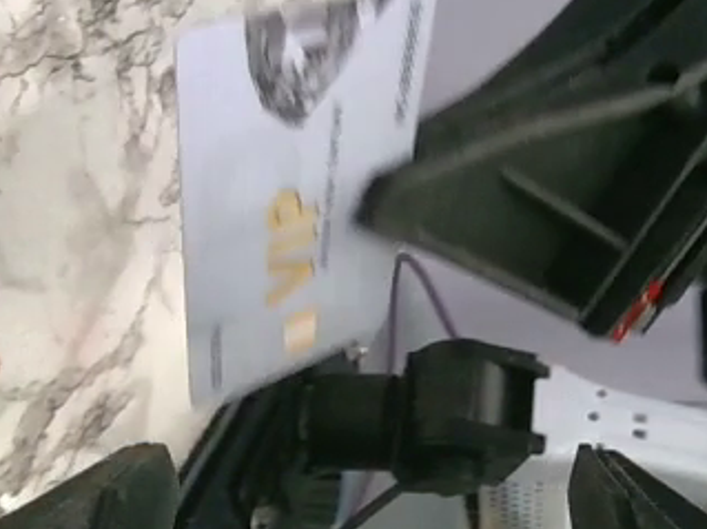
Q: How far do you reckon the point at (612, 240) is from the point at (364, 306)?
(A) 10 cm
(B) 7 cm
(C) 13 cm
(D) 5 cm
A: B
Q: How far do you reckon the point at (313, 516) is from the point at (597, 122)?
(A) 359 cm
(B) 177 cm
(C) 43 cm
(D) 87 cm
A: C
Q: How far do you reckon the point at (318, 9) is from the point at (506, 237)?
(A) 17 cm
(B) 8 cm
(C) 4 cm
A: B
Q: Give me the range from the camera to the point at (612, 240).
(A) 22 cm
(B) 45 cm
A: A
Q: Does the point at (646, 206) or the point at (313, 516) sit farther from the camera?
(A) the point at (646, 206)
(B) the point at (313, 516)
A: B
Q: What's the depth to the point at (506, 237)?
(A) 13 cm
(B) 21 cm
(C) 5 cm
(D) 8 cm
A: B
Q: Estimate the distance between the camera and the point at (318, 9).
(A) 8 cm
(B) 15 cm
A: B
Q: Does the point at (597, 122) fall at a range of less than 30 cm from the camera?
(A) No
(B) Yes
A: B
